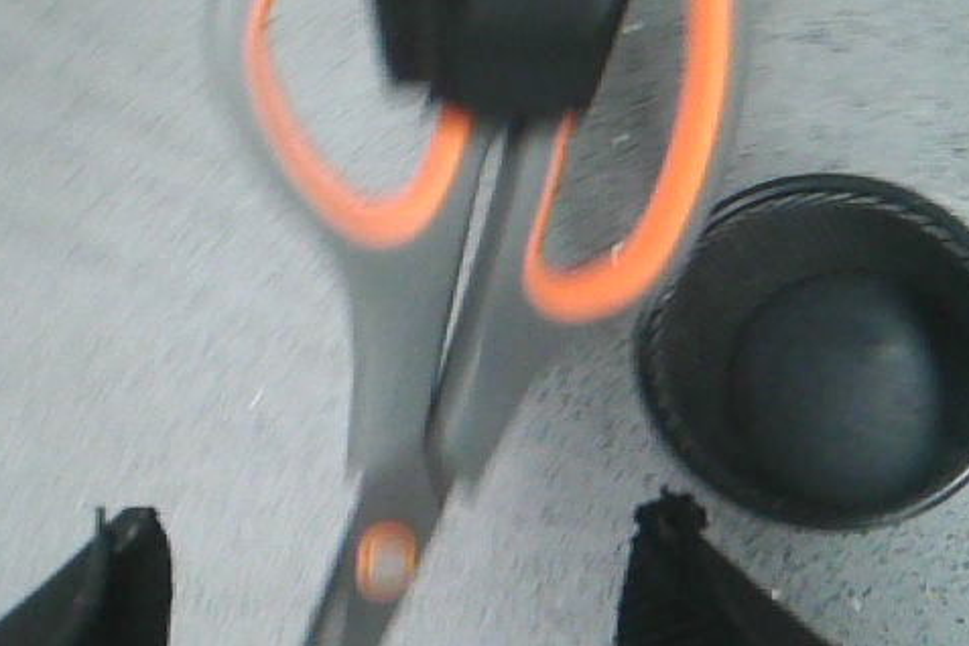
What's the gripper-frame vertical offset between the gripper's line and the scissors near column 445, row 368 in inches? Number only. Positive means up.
+0.3
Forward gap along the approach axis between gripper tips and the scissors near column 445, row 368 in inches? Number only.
1.7
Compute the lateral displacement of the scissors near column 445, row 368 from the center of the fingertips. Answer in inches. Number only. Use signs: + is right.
+0.3
